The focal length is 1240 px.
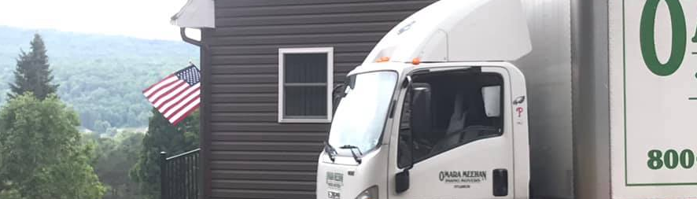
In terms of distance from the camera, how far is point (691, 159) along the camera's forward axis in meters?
9.38

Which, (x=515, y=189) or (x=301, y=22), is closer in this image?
(x=515, y=189)

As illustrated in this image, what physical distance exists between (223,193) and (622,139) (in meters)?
7.77

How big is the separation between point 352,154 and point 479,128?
3.22 ft

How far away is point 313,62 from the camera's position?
15669mm

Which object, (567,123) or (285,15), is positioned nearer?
(567,123)

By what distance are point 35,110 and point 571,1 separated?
67902 millimetres

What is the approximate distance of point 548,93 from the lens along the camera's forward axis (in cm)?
969

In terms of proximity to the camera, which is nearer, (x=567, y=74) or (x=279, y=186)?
(x=567, y=74)

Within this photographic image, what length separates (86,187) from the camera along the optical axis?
7289 centimetres

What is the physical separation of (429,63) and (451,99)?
321 mm

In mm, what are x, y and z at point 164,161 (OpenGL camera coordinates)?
(-2538, -855, -16942)

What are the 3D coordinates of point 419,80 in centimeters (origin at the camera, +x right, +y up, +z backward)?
(54, 14, -934)

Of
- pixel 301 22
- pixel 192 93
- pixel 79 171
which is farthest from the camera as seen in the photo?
pixel 79 171

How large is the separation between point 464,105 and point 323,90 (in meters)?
6.32

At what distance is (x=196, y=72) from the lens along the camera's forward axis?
20.1m

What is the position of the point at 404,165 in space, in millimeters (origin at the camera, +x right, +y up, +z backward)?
(415, -489, -9143)

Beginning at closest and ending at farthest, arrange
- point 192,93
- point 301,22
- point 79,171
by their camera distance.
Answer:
point 301,22
point 192,93
point 79,171

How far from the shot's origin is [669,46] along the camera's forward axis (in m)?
9.38

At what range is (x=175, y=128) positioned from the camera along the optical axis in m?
73.0

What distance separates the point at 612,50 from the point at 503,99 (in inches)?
34.8

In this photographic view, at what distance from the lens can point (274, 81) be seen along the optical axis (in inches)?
619

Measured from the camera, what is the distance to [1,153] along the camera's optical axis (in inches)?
2945
